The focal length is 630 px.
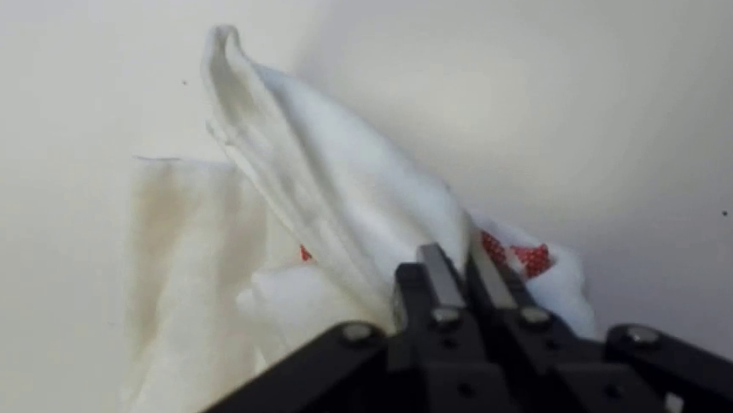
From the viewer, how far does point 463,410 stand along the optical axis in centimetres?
9.4

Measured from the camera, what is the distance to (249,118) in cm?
18.8

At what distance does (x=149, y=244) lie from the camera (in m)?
0.27

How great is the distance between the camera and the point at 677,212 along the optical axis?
246mm

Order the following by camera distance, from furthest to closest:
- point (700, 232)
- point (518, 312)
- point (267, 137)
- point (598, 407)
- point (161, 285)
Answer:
1. point (161, 285)
2. point (700, 232)
3. point (267, 137)
4. point (518, 312)
5. point (598, 407)

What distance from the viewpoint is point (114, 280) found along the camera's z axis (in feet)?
0.99

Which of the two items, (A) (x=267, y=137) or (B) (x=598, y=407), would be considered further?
(A) (x=267, y=137)

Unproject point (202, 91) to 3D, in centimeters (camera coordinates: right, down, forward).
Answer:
(-7.6, -5.3, 28.7)

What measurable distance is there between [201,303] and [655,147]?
0.638 ft

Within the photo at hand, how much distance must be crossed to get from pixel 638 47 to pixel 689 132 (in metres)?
0.04

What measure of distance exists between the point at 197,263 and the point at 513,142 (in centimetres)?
14.2

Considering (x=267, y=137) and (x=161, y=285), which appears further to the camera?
(x=161, y=285)

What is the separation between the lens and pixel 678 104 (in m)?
0.24

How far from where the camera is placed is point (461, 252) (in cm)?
16.7

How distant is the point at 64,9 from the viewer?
1.002 feet

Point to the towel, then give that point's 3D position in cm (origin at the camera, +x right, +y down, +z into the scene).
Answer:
(351, 169), at (-0.5, -1.1, 18.6)

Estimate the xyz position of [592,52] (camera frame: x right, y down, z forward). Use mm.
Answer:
(88, -60, 251)

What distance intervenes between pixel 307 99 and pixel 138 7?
0.15 m
